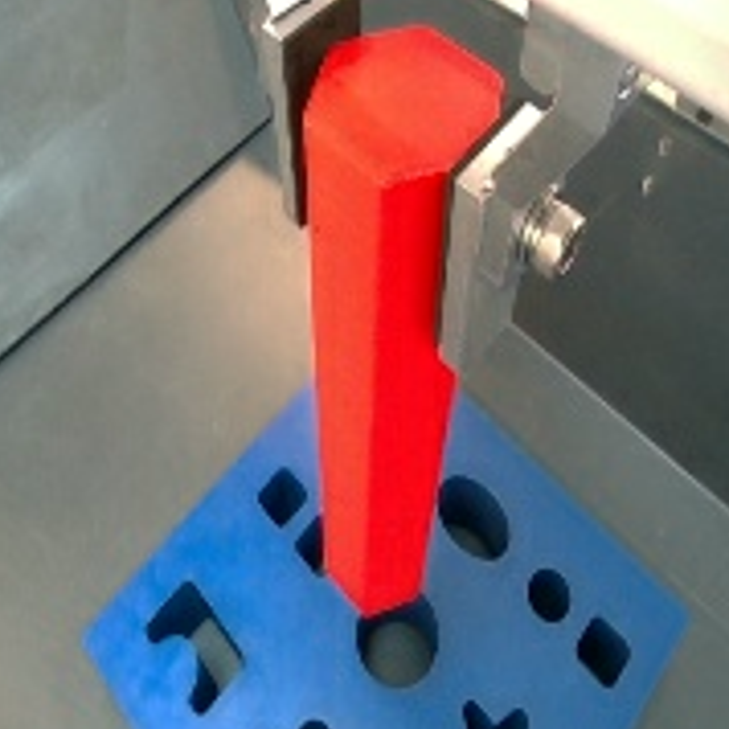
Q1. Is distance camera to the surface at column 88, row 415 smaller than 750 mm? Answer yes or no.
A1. Yes.

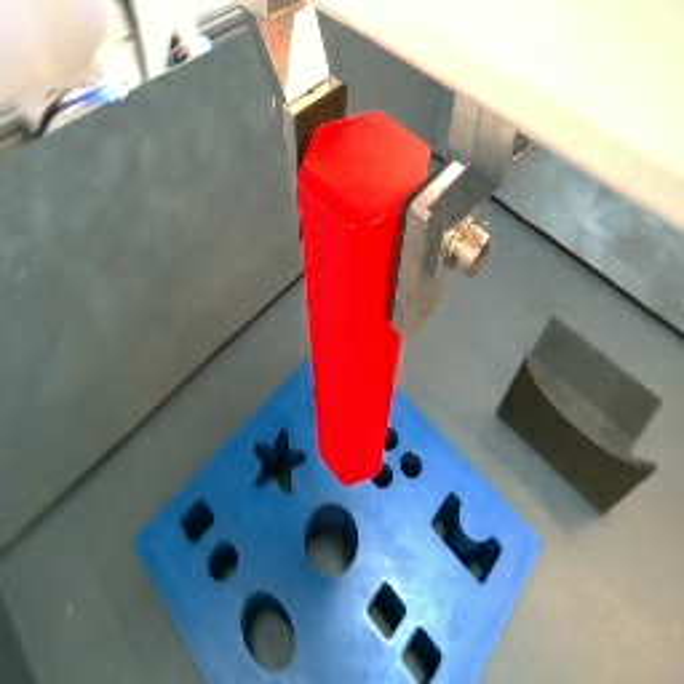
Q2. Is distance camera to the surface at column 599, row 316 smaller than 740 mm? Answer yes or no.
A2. Yes.

